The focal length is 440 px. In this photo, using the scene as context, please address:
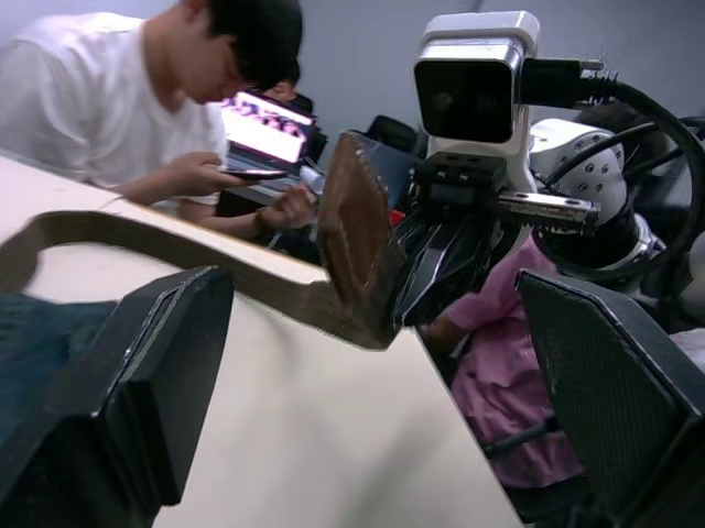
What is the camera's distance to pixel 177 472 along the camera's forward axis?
0.226 feet

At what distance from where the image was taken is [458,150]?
20.7cm

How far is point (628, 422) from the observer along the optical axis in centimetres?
6.5

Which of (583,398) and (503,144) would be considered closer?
(583,398)

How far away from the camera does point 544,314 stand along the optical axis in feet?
0.30

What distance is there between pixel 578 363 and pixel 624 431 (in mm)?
14

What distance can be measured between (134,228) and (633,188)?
428 millimetres

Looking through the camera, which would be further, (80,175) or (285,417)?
(80,175)

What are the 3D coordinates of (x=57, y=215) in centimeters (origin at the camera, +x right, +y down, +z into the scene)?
(-26.7, -4.4, 39.2)

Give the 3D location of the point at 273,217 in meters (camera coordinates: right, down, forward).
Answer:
(-0.141, -0.085, 0.793)

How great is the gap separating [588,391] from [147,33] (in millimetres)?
887

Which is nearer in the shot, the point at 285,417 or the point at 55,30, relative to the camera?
the point at 285,417

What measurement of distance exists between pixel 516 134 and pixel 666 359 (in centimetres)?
15.0

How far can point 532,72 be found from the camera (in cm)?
16.8

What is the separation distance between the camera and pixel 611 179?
26.7cm

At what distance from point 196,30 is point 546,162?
0.70 meters

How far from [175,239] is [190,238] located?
0.02m

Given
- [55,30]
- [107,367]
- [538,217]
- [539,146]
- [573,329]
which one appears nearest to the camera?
[107,367]

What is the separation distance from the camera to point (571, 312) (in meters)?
0.08

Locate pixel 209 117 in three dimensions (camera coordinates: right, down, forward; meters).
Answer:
(-0.288, -0.299, 0.883)

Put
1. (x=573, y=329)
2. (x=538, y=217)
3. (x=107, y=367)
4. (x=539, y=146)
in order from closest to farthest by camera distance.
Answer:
1. (x=107, y=367)
2. (x=573, y=329)
3. (x=538, y=217)
4. (x=539, y=146)

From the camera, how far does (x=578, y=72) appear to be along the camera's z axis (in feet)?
0.51

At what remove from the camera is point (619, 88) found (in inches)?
6.12
